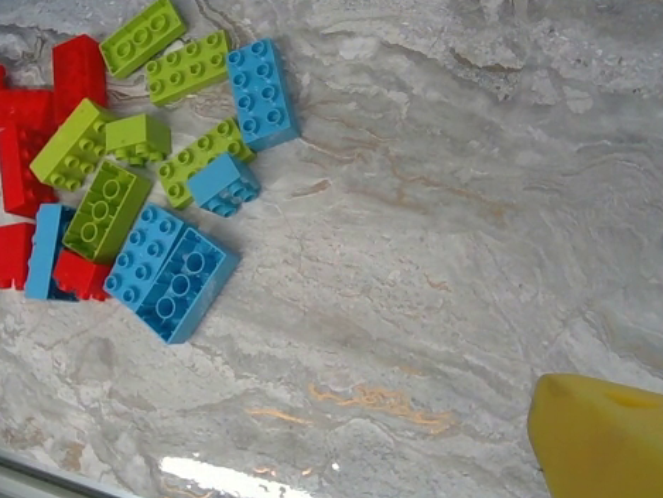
Checking: how far is the lime brick at pixel column 225, row 139 from my camera right now, in centimeters? Reply in plain English. Answer: Looks like 35.1 centimetres.
Please tell me how long the light blue brick at pixel column 269, row 122 is. Report lengths in centimeters. Reply in plain English. Answer: Somewhere around 6.5 centimetres.
Do you know how wide the light blue brick at pixel column 269, row 122 is, in centimeters? Reply in plain English. Answer: Probably around 3.1 centimetres.
